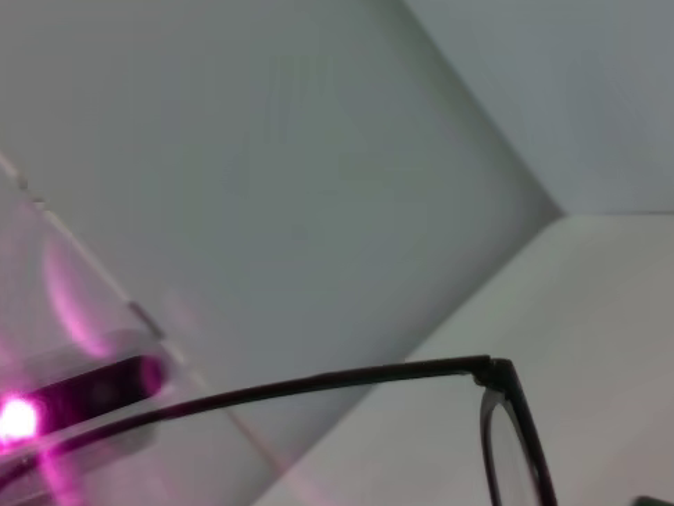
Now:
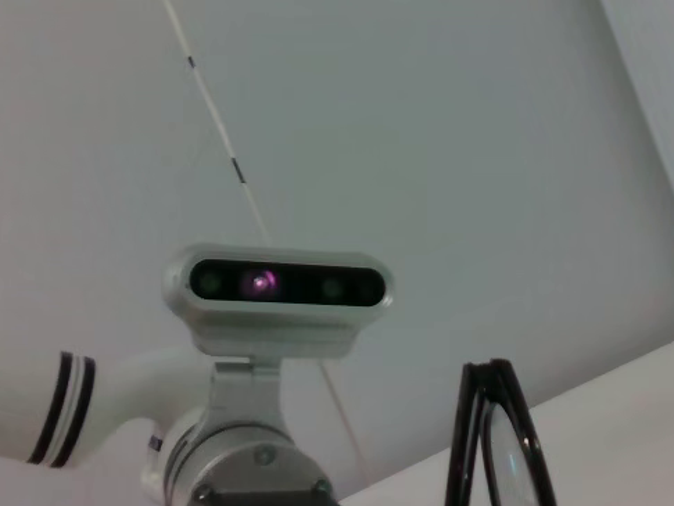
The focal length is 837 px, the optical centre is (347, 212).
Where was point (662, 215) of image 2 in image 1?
[481, 133]
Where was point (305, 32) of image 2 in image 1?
[66, 49]
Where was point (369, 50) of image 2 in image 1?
[142, 50]
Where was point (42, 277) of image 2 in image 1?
out of view
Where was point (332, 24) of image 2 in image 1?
[93, 33]
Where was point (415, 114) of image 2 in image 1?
[211, 102]
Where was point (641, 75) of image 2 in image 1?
[422, 3]
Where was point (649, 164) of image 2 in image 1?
[456, 87]
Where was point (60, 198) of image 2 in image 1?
out of view
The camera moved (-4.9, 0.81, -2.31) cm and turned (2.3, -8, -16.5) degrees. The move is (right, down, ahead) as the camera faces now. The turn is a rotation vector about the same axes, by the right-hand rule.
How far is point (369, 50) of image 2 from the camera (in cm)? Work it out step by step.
Same point in image 1: (142, 50)
Lens distortion: small
With the camera's turn undone = (142, 50) rotated by (-2.3, 8, 16.5) degrees = (310, 54)
Disparity in x = 310 - 369 = -59 px
Pixels from centre = 310 - 347 = -37 px
Depth = (focal length * move right - pixels from centre * move ahead) / disparity = (837 * (-4.9) - (-37) * (-2.31)) / (-59) = (-4101.3 - 85.47) / (-59) = -4186.77 / (-59) = 71.0 cm
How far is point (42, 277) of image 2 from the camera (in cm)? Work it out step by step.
Same point in image 1: out of view, so can't triangulate
Depth by eye ~ 67.7 cm
